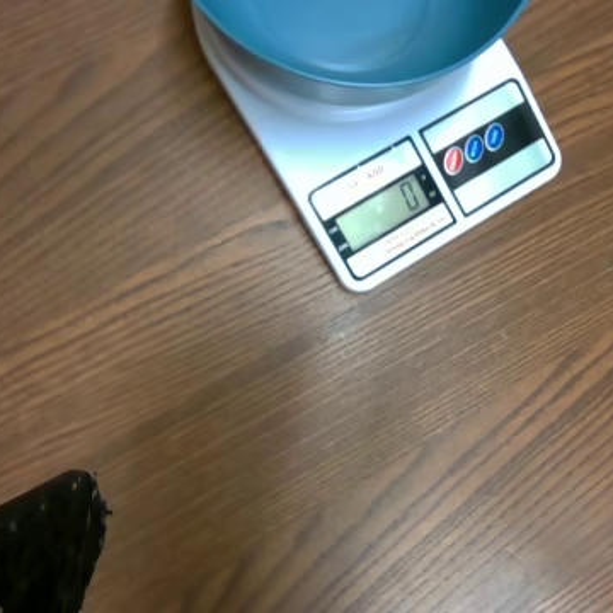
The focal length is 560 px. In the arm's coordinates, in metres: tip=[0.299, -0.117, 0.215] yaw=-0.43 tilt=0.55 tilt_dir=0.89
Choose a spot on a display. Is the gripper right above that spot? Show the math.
Display: pixel (395, 205)
Going straight down, the gripper lands at: (311, 394)
Gap right in the picture: about 0.044 m
Gap up in the picture: about 0.106 m
Picture right, in the arm's axes = (cos(yaw), sin(yaw)) = (cos(-0.43), sin(-0.43)) = (0.909, -0.417)
Picture up, in the arm's axes = (-sin(yaw), cos(yaw)) = (0.417, 0.909)
Move = gap right * picture right + gap up * picture up = 0.044 * (0.909, -0.417) + 0.106 * (0.417, 0.909) = (0.084, 0.078) m
Target = tip + move = (0.299, -0.117) + (0.084, 0.078) = (0.383, -0.039) m
Distance to move = sqrt(0.084^2 + 0.078^2) = 0.115 m
Lined up (within 0.02 m)? 0.115 >= 0.02, so no
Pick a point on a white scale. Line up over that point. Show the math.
White scale: pixel (402, 169)
Going straight down, the gripper lands at: (311, 394)
Gap right in the picture: about 0.047 m
Gap up in the picture: about 0.125 m
Picture right, in the arm's axes = (cos(yaw), sin(yaw)) = (cos(-0.43), sin(-0.43)) = (0.909, -0.417)
Picture up, in the arm's axes = (-sin(yaw), cos(yaw)) = (0.417, 0.909)
Move = gap right * picture right + gap up * picture up = 0.047 * (0.909, -0.417) + 0.125 * (0.417, 0.909) = (0.095, 0.094) m
Target = tip + move = (0.299, -0.117) + (0.095, 0.094) = (0.394, -0.023) m
Distance to move = sqrt(0.095^2 + 0.094^2) = 0.134 m
Lined up to begin with (within 0.02 m)? 0.134 >= 0.02, so no
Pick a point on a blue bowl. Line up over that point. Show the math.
Blue bowl: pixel (389, 43)
Going straight down, the gripper lands at: (311, 394)
Gap right in the picture: about 0.038 m
Gap up in the picture: about 0.196 m
Picture right, in the arm's axes = (cos(yaw), sin(yaw)) = (cos(-0.43), sin(-0.43)) = (0.909, -0.417)
Picture up, in the arm's axes = (-sin(yaw), cos(yaw)) = (0.417, 0.909)
Move = gap right * picture right + gap up * picture up = 0.038 * (0.909, -0.417) + 0.196 * (0.417, 0.909) = (0.116, 0.162) m
Target = tip + move = (0.299, -0.117) + (0.116, 0.162) = (0.415, 0.045) m
Distance to move = sqrt(0.116^2 + 0.162^2) = 0.199 m
Lined up to begin with (within 0.02 m)? 0.199 >= 0.02, so no
